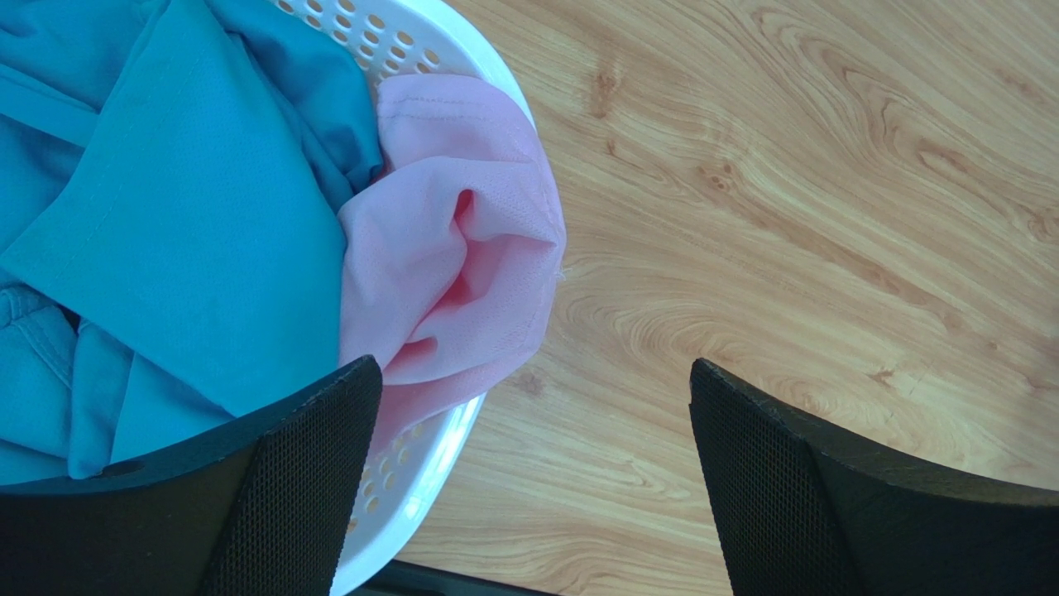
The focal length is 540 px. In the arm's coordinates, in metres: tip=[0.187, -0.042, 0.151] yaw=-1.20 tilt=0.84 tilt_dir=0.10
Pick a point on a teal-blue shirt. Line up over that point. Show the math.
Teal-blue shirt: at (187, 224)
Spot straight below the gripper: (501, 349)
Offset right in the image ≈ -0.106 m
Offset up in the image ≈ 0.043 m
Image right, in the arm's axes = (cos(yaw), sin(yaw)) = (cos(-1.20), sin(-1.20)) = (0.362, -0.932)
Image up, in the arm's axes = (-sin(yaw), cos(yaw)) = (0.932, 0.362)
Move = offset right · image right + offset up · image up = -0.106 · (0.362, -0.932) + 0.043 · (0.932, 0.362) = (0.002, 0.114) m
New position = tip + move = (0.187, -0.042) + (0.002, 0.114) = (0.189, 0.072) m
Distance to move = √(0.002² + 0.114²) = 0.114 m
Lined up to begin with (within 0.02 m)? 0.114 ≥ 0.02, so no
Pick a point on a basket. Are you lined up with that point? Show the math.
Basket: at (416, 478)
Spot straight below the gripper: (501, 349)
Offset right in the image ≈ -0.029 m
Offset up in the image ≈ -0.052 m
Image right, in the arm's axes = (cos(yaw), sin(yaw)) = (cos(-1.20), sin(-1.20)) = (0.362, -0.932)
Image up, in the arm's axes = (-sin(yaw), cos(yaw)) = (0.932, 0.362)
Move = offset right · image right + offset up · image up = -0.029 · (0.362, -0.932) + (-0.052) · (0.932, 0.362) = (-0.059, 0.008) m
New position = tip + move = (0.187, -0.042) + (-0.059, 0.008) = (0.128, -0.034) m
Distance to move = √((-0.059)² + 0.008²) = 0.060 m
Lined up (within 0.02 m)? 0.060 ≥ 0.02, so no
